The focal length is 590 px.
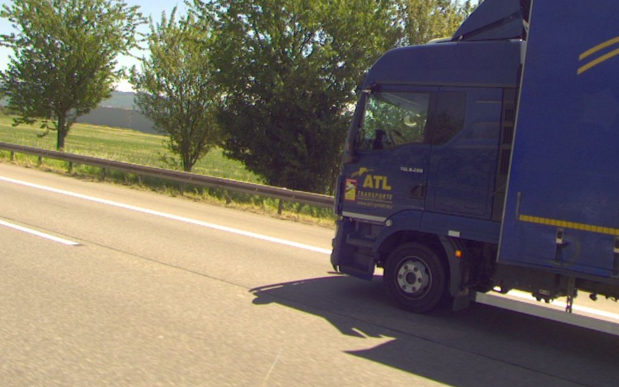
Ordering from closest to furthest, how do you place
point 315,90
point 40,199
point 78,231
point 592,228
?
point 592,228 → point 78,231 → point 40,199 → point 315,90

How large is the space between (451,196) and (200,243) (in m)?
4.90

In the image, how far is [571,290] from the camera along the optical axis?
566cm

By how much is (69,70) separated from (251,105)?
44.0ft

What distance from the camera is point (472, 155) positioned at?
6.24 metres

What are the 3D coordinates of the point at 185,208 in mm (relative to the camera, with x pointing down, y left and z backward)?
(351, 3101, -15421)

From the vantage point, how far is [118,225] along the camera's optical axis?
10.8 m

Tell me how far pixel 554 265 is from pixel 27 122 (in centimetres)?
3252

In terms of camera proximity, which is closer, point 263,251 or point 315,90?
point 263,251

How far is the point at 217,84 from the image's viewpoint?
951 inches

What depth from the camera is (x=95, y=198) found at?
600 inches

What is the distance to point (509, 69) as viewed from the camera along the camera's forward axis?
6.09 meters

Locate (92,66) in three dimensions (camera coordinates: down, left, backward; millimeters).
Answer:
(-6269, 10928, -31095)

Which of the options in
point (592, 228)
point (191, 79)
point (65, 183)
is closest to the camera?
point (592, 228)

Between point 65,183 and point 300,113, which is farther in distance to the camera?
point 300,113

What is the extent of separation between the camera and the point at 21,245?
811 cm

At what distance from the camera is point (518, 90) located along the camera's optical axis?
602 cm

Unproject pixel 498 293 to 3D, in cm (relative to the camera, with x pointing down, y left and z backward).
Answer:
(100, -197, -608)

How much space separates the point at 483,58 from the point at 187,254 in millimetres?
4903

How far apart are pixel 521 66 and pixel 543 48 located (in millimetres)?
287

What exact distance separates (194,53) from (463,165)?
23.3 m

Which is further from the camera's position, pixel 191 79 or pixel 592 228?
pixel 191 79

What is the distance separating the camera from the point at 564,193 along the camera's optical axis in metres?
5.63
